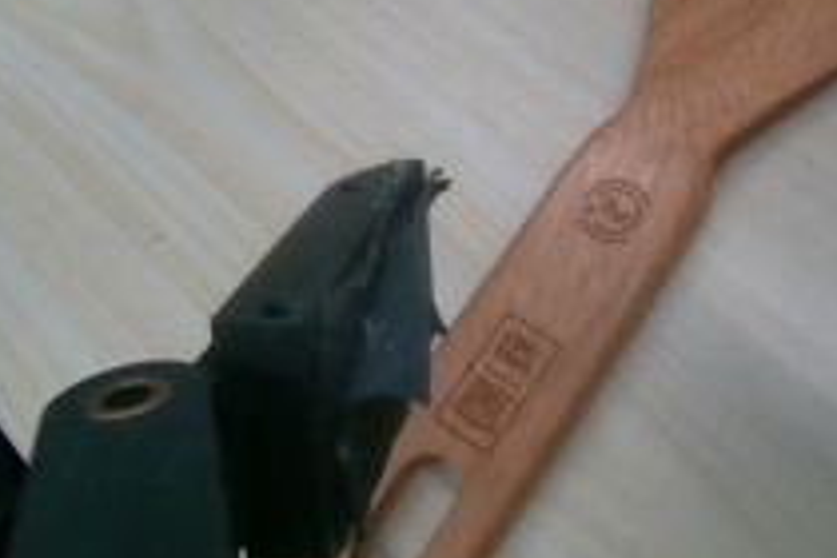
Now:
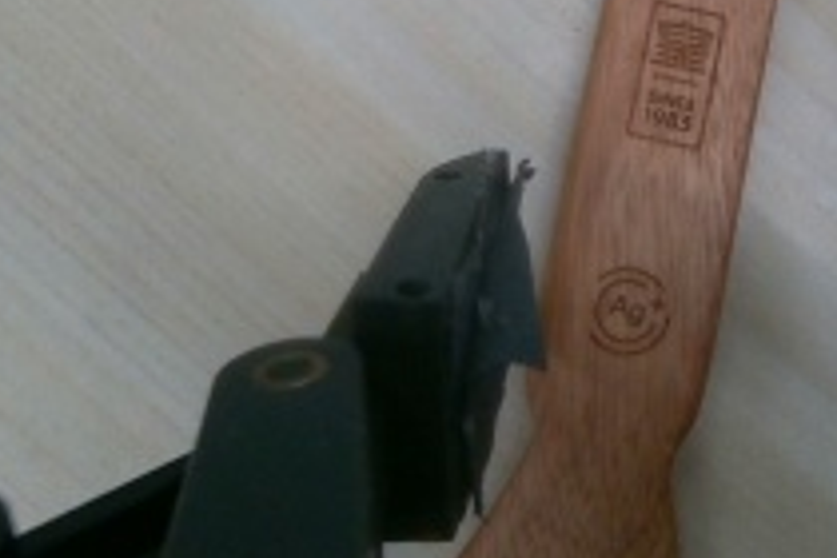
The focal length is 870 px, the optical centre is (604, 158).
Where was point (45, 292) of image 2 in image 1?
out of view
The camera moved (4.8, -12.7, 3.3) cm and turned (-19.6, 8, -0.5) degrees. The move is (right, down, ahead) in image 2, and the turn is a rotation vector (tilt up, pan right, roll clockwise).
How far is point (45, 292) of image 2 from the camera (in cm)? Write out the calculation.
Match in image 1: out of view, so can't triangulate
Depth ≈ 12.4 cm
